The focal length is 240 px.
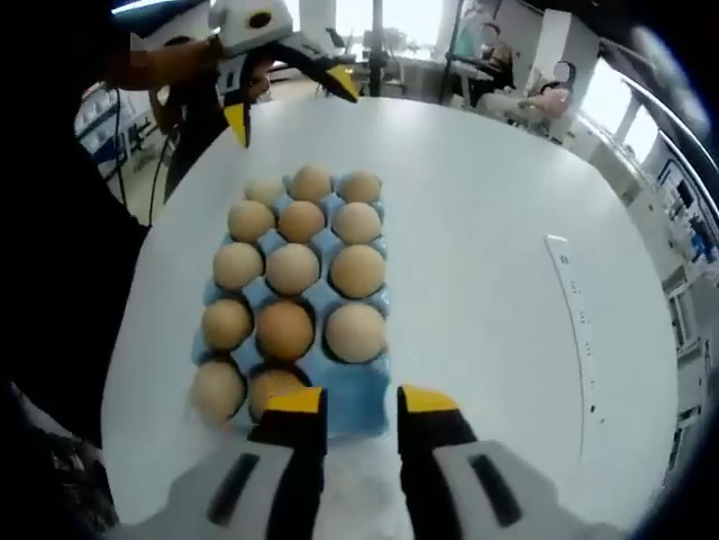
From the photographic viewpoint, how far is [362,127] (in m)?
0.366

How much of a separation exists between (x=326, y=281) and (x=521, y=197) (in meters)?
0.322

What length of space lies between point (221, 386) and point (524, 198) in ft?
1.389

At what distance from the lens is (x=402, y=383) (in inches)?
6.41

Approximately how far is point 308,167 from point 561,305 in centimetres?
31.4

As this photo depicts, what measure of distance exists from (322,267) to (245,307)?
0.212ft

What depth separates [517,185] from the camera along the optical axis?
30.7 centimetres

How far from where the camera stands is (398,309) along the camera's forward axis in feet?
0.634

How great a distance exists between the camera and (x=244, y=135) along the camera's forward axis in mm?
169

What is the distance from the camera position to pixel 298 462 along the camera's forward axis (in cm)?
5.4

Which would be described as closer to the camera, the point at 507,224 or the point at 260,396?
the point at 260,396

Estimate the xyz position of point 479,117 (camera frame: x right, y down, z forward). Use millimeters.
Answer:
(309, -421, 465)

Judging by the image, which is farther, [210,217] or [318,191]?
[210,217]

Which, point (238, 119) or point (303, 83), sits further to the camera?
point (303, 83)

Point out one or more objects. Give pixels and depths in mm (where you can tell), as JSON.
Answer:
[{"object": "thin white strip", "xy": [573, 304]}, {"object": "blue egg tray", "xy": [357, 385], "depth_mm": 141}]

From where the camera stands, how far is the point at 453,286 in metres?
0.206

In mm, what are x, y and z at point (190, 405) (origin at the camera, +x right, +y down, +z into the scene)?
(-146, 109, 138)

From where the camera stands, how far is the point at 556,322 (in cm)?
18.8
